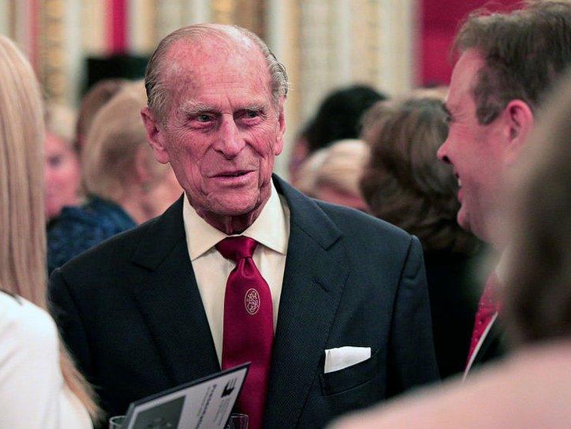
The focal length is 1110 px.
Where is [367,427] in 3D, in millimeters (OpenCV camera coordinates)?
(72, 189, 987)

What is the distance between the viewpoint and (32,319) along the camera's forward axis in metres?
1.65

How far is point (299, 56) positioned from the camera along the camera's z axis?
29.9 ft

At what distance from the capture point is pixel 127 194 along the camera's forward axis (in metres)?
4.02

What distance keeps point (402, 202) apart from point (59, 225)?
124 centimetres

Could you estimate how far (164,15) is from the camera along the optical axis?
8.32m

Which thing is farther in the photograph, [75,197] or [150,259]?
[75,197]

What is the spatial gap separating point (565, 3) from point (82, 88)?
5.75 m

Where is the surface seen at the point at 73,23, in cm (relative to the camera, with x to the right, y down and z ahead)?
(-149, -134, 774)

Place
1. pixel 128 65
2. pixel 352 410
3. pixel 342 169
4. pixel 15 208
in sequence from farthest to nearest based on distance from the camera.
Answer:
pixel 128 65 → pixel 342 169 → pixel 352 410 → pixel 15 208

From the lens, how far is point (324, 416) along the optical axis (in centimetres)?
227

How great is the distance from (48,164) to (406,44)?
5.91 meters

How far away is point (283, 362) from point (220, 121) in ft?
1.72

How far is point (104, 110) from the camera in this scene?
161 inches

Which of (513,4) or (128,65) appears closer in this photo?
(513,4)

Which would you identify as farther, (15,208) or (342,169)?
(342,169)

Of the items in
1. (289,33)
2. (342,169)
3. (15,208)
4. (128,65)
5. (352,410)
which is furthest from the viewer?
(289,33)

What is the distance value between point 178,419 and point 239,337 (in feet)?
1.48

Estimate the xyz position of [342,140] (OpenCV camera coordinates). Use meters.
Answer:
(0.29, -0.38, 5.69)

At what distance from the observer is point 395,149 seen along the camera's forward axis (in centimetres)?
333

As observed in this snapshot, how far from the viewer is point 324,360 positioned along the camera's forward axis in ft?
7.56

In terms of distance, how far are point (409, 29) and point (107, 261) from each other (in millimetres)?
8052

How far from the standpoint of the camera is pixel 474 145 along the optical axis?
2.36m
